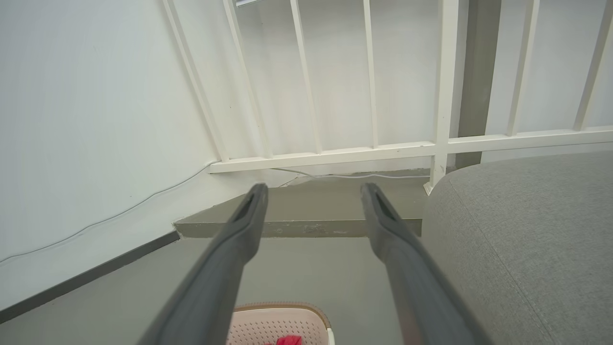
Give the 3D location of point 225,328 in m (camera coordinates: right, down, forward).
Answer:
(-0.024, 0.046, 0.066)

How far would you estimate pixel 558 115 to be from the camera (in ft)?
2.265

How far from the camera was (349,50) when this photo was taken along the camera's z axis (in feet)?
2.886

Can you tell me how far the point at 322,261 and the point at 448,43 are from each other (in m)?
0.712

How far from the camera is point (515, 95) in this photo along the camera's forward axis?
653 mm

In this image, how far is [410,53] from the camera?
851 mm

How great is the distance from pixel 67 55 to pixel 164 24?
28.9 cm

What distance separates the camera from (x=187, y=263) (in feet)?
2.713

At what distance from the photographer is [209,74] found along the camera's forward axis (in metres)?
0.846

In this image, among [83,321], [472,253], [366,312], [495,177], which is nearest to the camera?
[472,253]

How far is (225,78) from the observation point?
88.3cm

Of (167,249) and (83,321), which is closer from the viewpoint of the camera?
(83,321)

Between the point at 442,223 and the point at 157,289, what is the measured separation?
852mm

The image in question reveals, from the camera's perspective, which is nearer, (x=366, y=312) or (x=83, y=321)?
(x=366, y=312)

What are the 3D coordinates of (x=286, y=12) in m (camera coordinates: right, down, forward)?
(-0.083, -0.575, 0.846)

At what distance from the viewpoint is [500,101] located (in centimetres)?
80.4

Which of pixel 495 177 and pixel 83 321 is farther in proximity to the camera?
pixel 83 321

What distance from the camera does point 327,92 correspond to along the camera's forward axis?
96.8 cm

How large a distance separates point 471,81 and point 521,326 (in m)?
0.856

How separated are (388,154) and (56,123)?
103.2 cm

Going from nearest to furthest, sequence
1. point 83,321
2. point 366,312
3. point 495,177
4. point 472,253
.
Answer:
point 472,253 → point 495,177 → point 366,312 → point 83,321

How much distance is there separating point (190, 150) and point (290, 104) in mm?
443

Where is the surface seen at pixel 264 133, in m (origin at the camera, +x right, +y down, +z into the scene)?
(-0.162, -0.134, 0.856)
